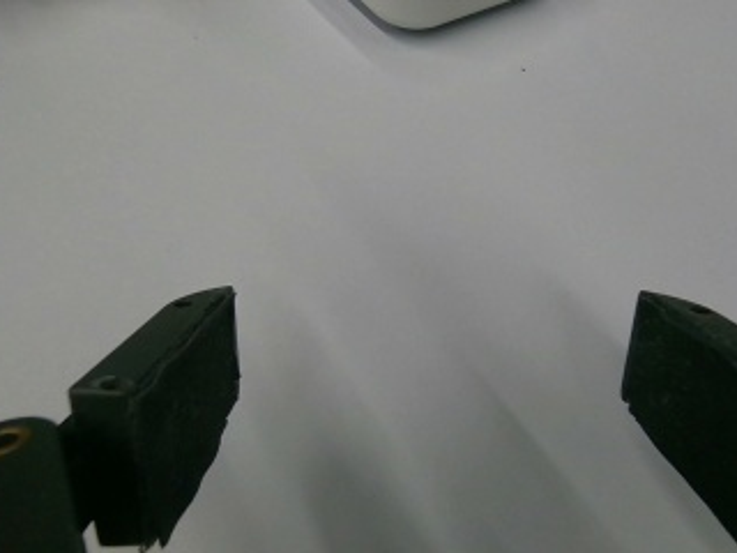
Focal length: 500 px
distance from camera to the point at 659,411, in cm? 8.7cm
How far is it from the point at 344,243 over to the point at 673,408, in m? 0.104m
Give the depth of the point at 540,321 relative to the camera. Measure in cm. 14.6cm
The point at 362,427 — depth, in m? 0.132m
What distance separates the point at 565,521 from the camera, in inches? 4.7in
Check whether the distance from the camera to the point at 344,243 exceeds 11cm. yes
